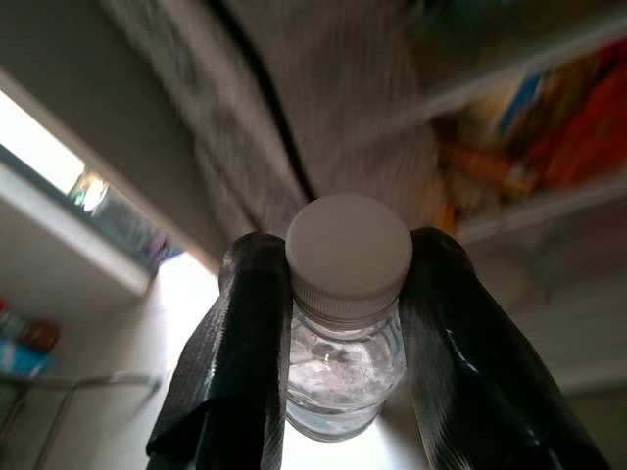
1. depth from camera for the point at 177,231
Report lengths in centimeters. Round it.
roughly 41 cm
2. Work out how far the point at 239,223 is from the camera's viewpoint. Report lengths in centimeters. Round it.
roughly 37 cm
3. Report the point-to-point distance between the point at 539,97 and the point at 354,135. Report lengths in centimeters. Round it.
roughly 31 cm
